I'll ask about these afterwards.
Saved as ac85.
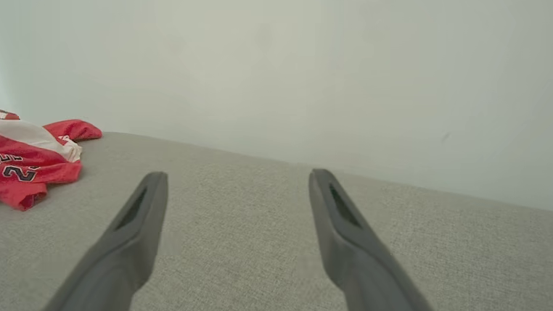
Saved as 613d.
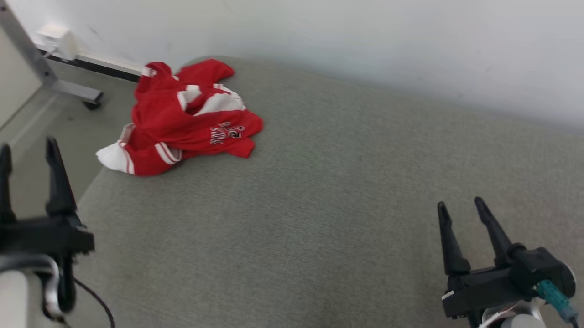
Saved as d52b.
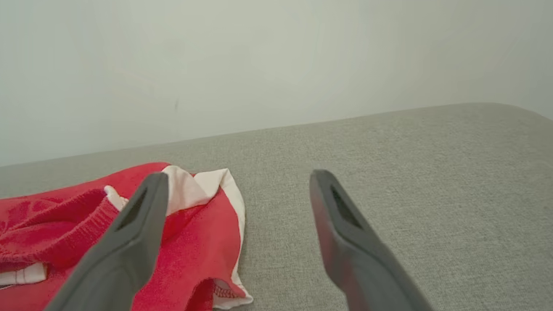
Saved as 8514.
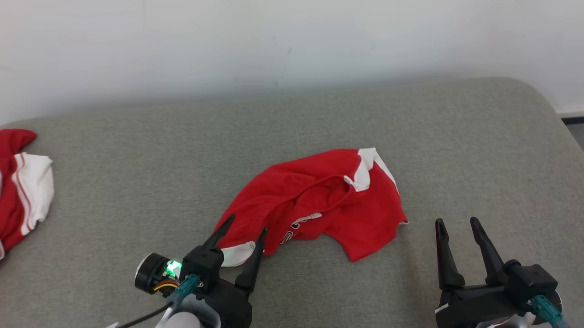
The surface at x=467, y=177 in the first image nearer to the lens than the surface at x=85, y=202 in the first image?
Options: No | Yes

No

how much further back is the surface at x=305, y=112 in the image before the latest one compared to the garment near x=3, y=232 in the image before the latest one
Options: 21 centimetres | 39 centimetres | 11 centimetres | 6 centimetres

39 centimetres

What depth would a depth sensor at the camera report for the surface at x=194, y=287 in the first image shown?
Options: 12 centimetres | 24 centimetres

24 centimetres

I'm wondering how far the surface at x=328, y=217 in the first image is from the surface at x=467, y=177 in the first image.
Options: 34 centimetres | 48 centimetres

48 centimetres

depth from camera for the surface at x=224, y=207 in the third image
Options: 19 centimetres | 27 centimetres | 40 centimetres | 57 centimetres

27 centimetres

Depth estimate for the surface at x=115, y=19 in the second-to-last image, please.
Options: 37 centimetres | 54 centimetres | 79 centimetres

54 centimetres

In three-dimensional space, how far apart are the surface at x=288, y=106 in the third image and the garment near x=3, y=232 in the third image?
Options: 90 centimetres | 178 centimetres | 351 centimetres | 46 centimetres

46 centimetres

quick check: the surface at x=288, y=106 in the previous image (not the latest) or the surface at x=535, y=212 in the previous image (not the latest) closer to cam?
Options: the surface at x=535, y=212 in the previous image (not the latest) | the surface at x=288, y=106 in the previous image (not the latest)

the surface at x=535, y=212 in the previous image (not the latest)

